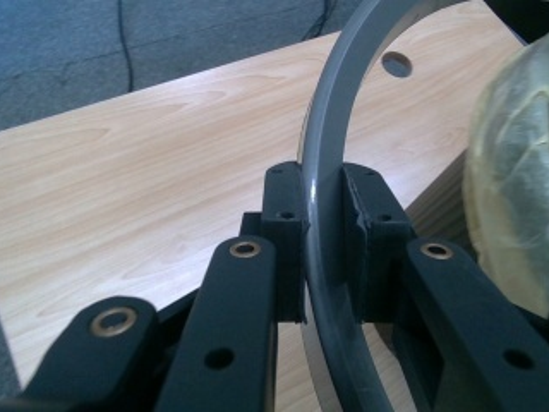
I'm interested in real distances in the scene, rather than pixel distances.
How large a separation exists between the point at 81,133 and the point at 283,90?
0.806ft

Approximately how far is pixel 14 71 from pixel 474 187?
1.38m

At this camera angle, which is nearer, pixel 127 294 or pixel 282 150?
pixel 127 294

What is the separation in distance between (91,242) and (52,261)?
3.8 cm

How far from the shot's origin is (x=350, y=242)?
8.9cm

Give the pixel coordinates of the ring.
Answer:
[323, 146]

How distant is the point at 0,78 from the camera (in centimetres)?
114.7

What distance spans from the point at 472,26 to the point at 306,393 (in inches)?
24.18

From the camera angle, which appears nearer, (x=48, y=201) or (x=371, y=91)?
(x=48, y=201)

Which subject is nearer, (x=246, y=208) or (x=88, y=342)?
(x=88, y=342)

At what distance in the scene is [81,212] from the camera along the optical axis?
1.288ft

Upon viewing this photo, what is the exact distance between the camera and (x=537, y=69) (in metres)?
0.17

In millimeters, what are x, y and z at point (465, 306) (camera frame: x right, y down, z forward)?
(31, 16, 58)

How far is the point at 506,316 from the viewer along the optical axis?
0.184 ft

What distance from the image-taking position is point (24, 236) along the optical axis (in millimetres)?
376

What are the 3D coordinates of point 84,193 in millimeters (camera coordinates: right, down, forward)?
(-197, -13, 400)

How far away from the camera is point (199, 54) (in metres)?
1.29

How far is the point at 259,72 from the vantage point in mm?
495
